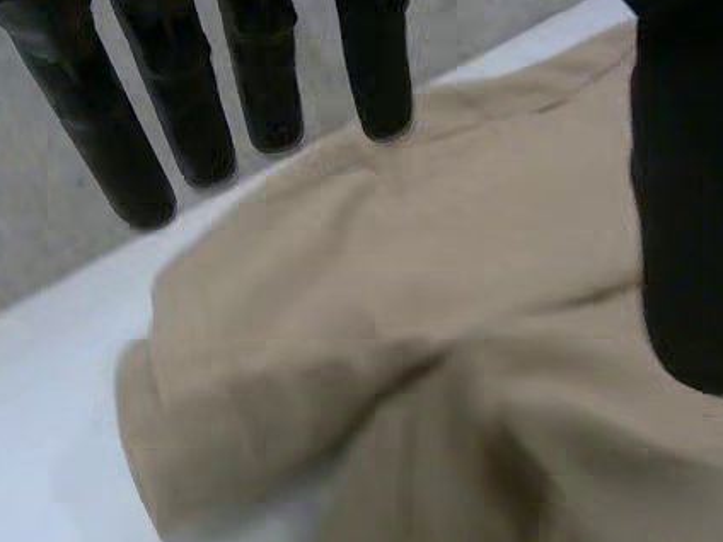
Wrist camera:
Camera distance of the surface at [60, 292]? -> approximately 0.612 m
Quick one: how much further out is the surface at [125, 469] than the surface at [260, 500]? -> approximately 0.053 m
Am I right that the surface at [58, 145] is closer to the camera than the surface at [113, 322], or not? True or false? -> false
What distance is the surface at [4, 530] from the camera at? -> approximately 0.298 m
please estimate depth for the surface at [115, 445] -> approximately 0.325 m
